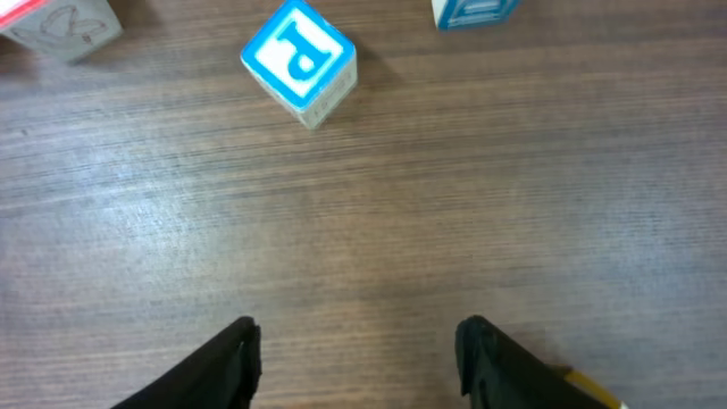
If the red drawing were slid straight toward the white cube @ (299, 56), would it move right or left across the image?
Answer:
Right
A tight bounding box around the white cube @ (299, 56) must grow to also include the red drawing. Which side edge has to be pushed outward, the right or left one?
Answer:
Left
